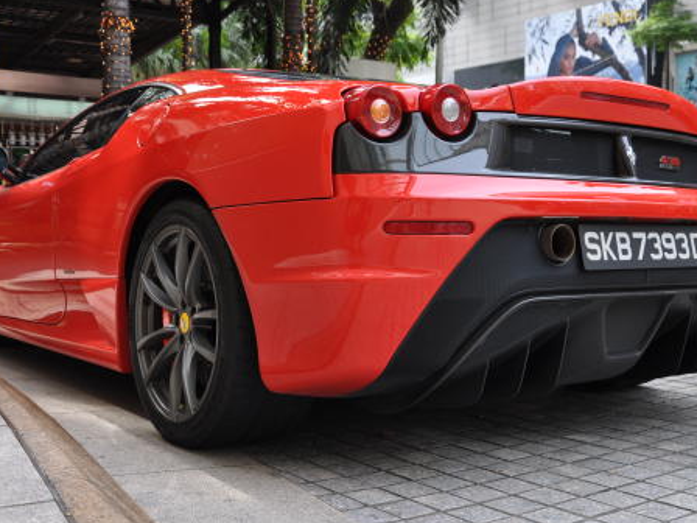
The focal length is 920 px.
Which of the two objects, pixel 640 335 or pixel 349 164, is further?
pixel 640 335

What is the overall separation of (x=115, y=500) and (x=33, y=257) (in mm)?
2165

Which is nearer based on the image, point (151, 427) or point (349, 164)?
point (349, 164)

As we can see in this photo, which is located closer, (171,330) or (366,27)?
(171,330)

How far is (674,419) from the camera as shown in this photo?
3.65 metres

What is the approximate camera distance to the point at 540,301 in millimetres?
2753

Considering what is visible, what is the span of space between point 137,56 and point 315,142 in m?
23.4

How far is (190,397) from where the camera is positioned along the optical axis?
3.10 m

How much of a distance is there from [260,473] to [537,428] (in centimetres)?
118

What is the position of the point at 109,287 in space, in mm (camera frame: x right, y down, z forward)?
(-925, 100, 3584)

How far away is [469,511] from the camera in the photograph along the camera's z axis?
8.35 ft

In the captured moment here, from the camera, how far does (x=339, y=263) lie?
2579 mm

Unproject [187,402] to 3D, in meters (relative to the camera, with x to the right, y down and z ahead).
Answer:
(-0.54, 0.48, 3.12)

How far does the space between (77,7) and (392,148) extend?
61.1 ft

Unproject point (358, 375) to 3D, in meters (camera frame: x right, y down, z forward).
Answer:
(0.03, 0.33, 2.63)

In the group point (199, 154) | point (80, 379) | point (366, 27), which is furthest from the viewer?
point (366, 27)

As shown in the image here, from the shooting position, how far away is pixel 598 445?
10.6 ft

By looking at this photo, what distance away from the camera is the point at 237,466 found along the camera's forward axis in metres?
2.95

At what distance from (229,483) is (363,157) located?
105cm

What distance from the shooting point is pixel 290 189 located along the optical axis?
2709 mm

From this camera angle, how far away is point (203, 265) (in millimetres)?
3105

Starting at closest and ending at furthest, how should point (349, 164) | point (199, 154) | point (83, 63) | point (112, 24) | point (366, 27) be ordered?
point (349, 164)
point (199, 154)
point (112, 24)
point (366, 27)
point (83, 63)

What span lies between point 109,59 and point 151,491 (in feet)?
28.6
